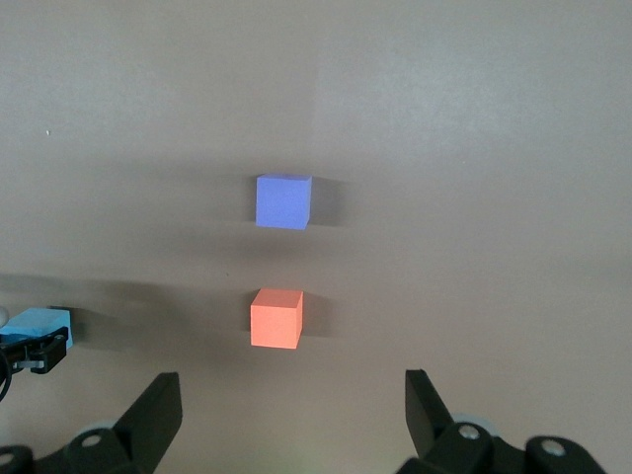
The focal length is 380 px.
Identify the one closer to the camera: point column 10, row 231 or point column 261, row 18.
A. point column 10, row 231
B. point column 261, row 18
Answer: B
From where this photo was taken, how far away is point column 469, row 95?
A. 22cm
B. 95cm
C. 11cm
D. 46cm
Answer: D
How far back from the lens is point column 476, row 58?
A. 19cm
B. 12cm
C. 29cm
D. 45cm
Answer: D
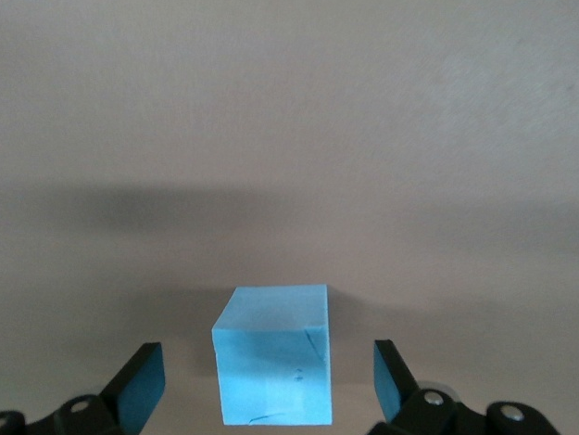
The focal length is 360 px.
From where this photo was taken, how far away is point column 465, row 368?
A. 24cm
B. 38cm
C. 9cm
D. 15cm
Answer: A
How far back from the lens is point column 211, row 227?
A. 13cm
B. 7cm
C. 24cm
Answer: C
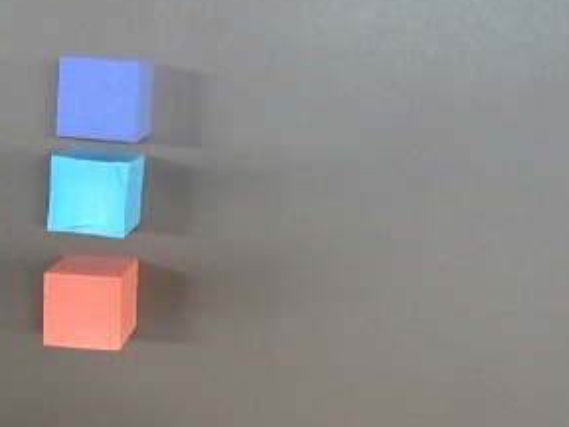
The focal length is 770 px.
From where this photo was taken, how far away is point column 228, row 68?
A. 32cm
B. 62cm
Answer: B
How far back from the lens is point column 546, row 335?
A. 65cm
B. 46cm
Answer: A
